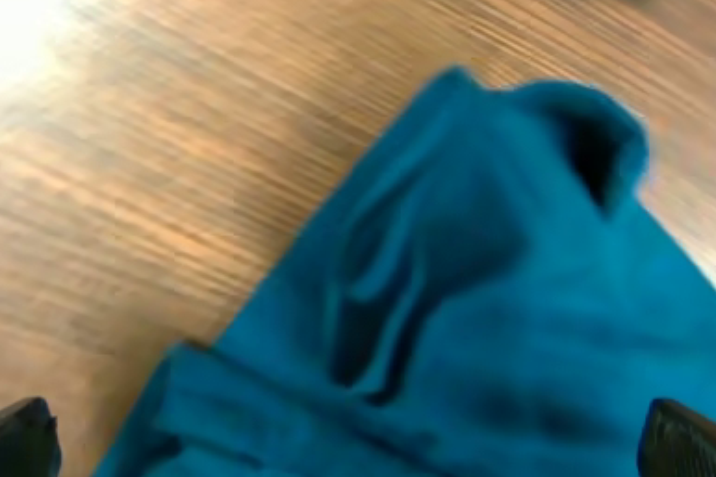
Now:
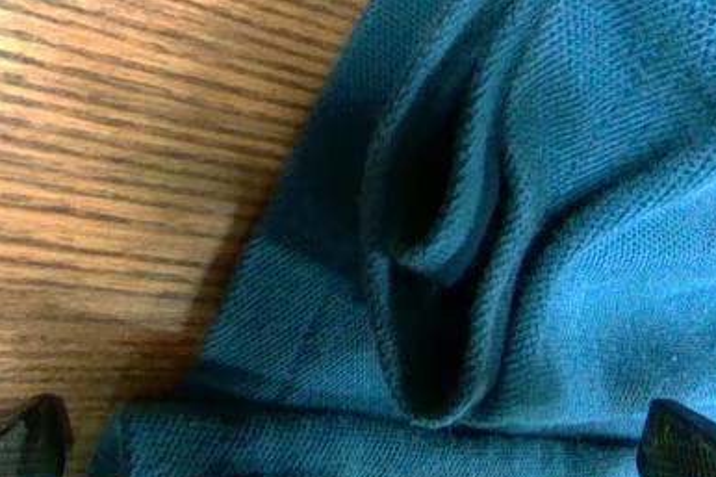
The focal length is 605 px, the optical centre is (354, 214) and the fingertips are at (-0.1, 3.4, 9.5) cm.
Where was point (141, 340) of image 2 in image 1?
[195, 313]
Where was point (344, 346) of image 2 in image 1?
[302, 344]
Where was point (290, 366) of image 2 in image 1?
[272, 348]
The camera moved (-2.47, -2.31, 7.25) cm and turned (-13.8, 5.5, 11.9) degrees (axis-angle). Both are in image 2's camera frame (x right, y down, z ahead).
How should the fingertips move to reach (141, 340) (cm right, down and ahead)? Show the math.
Match in image 1: (195, 313)
Lens distortion: small
Without the rotation = (195, 313) rotated by (13.8, -5.5, -11.9) degrees = (144, 205)
Disparity in y = 205 − 340 = -135 px
Pixels from centre = 205 − 214 = -9 px
Depth = (focal length × move down − pixels from centre × move ahead) ÷ disparity = (605 × (-2.31) − (-9) × 7.25) ÷ (-135) = (-1397.55 − (-65.25)) ÷ (-135) = -1332.3 ÷ (-135) = 9.9 cm
Right of the camera = (x − centre x) × depth ÷ focal length = (141 − 354) × 9.9 ÷ 605 = -3.5 cm
Down from the camera = (y − centre y) × depth ÷ focal length = (340 − 214) × 9.9 ÷ 605 = 2.1 cm
From the fingertips = (right, down, depth) − fingertips = (-3.5, 2.1, 9.9) − (-0.1, 3.4, 9.5) = (-3.4, -1.3, 0.4) cm
Between the fingers? maybe
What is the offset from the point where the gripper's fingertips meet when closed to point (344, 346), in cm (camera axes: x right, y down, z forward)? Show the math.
Match in image 1: (302, 344)
Lens distortion: small
Without the rotation = (302, 344) rotated by (13.8, -5.5, -11.9) degrees = (258, 212)
Disparity in y = 212 − 346 = -134 px
Pixels from centre = 212 − 214 = -2 px
Depth = (focal length × move down − pixels from centre × move ahead) ÷ disparity = (605 × (-2.31) − (-2) × 7.25) ÷ (-134) = (-1397.55 − (-14.5)) ÷ (-134) = -1383.05 ÷ (-134) = 10.3 cm
Right of the camera = (x − centre x) × depth ÷ focal length = (344 − 354) × 10.3 ÷ 605 = -0.2 cm
Down from the camera = (y − centre y) × depth ÷ focal length = (346 − 214) × 10.3 ÷ 605 = 2.2 cm
From the fingertips = (right, down, depth) − fingertips = (-0.2, 2.2, 10.3) − (-0.1, 3.4, 9.5) = (-0.1, -1.2, 0.8) cm
Between the fingers? maybe
